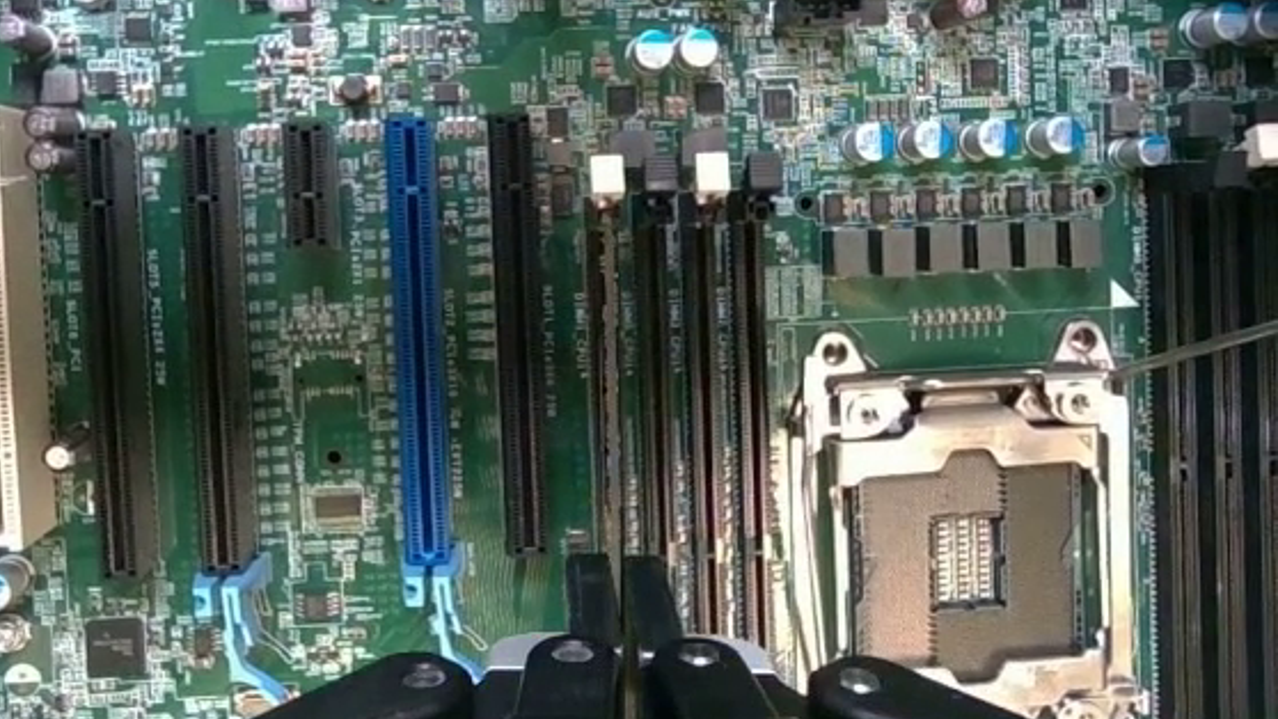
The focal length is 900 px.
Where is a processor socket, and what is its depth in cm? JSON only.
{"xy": [958, 541], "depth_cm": 19.5}
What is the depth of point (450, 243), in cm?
18.9
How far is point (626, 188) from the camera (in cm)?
18.7
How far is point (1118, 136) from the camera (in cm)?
19.7
